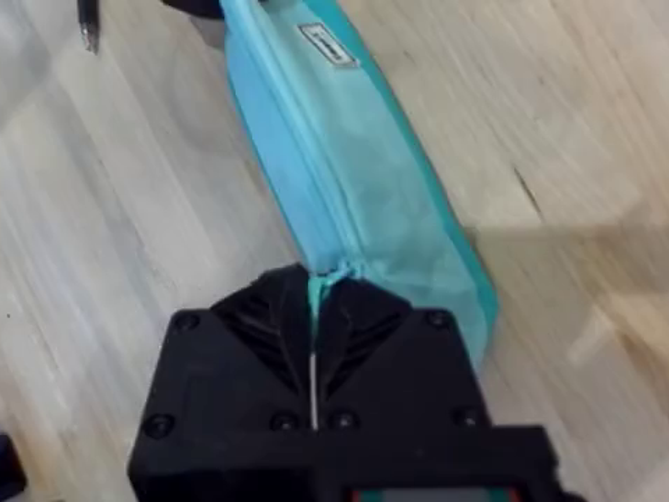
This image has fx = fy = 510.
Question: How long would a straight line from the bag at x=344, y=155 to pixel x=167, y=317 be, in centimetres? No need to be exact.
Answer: 19

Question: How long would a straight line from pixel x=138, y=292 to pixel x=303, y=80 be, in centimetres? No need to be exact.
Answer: 20

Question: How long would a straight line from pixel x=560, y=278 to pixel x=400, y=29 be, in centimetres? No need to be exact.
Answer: 16

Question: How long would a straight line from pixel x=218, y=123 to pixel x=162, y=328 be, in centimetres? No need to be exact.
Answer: 14

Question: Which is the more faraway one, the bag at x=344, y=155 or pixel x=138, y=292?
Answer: pixel x=138, y=292

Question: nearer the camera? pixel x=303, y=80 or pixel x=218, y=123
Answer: pixel x=303, y=80

